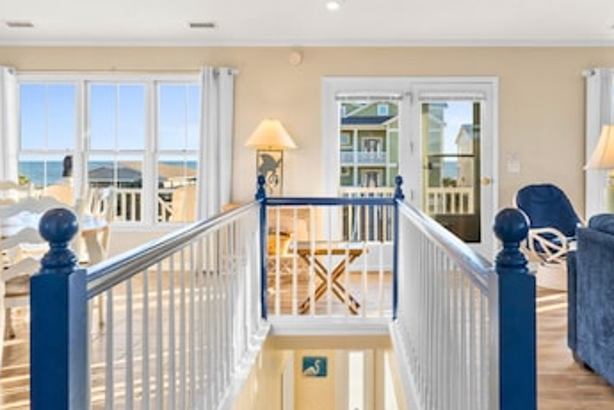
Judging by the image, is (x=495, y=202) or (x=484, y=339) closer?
(x=484, y=339)

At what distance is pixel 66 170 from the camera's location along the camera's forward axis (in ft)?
21.0

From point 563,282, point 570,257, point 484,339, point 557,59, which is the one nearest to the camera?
point 484,339

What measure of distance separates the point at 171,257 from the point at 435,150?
14.5ft

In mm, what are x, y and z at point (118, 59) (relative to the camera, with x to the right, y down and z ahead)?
(-1915, -1492, 6218)

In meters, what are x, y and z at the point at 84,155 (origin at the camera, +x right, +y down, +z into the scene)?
(-2.28, -0.52, 6.38)

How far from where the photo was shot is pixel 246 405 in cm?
325

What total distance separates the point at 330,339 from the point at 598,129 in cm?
369

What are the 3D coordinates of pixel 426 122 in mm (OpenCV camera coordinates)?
(1216, -844, 6015)

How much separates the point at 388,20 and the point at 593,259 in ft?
10.4

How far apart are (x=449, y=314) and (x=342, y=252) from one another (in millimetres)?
2543

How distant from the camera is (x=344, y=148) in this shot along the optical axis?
612 cm

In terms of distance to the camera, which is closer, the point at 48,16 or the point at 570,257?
the point at 570,257

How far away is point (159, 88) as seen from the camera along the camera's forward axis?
20.6 feet

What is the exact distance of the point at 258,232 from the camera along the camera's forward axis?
388cm

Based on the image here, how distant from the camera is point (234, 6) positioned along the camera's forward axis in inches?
208

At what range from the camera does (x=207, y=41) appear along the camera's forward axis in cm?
607

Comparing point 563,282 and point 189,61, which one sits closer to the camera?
point 563,282

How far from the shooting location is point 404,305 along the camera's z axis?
355cm

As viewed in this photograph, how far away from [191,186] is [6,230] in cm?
274

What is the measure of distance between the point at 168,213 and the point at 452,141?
3019mm

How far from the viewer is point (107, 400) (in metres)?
1.58

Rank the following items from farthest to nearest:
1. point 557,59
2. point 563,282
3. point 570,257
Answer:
point 557,59
point 563,282
point 570,257
